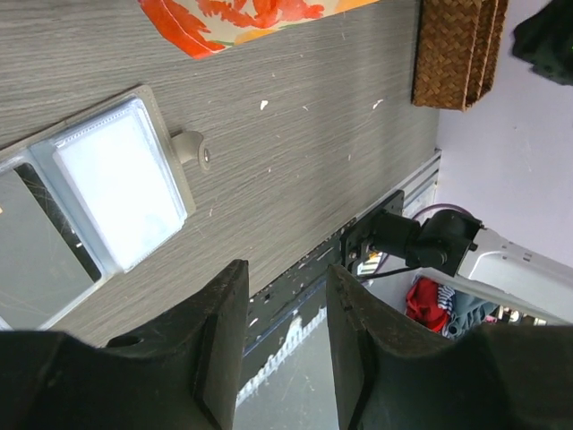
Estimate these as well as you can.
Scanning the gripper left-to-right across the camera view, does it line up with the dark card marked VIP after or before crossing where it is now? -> Before.
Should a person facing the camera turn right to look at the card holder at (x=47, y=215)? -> Yes.
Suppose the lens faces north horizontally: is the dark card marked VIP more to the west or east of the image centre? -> West.
